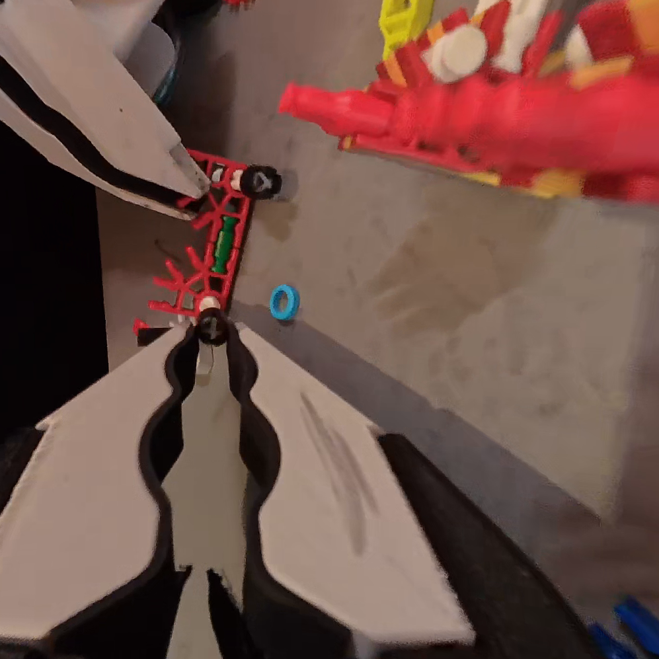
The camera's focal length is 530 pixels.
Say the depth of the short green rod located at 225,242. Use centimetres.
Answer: 16.2
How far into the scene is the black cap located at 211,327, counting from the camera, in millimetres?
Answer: 133
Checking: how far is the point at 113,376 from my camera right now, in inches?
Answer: 4.0
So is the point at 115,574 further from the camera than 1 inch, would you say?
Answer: Yep.
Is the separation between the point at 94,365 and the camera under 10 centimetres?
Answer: Nope.
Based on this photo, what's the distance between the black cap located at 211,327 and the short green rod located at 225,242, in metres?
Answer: 0.039
